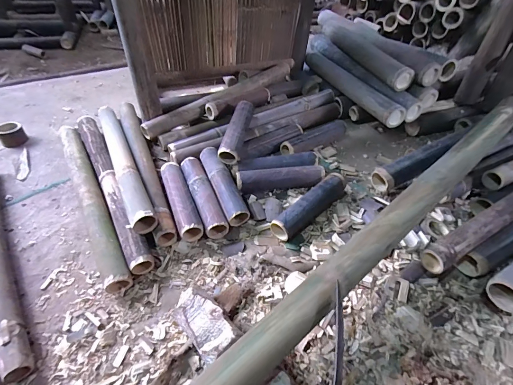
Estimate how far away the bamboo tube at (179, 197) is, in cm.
80.5
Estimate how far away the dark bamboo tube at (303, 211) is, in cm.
81.0
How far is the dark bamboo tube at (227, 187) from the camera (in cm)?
84.3
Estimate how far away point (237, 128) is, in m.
0.902
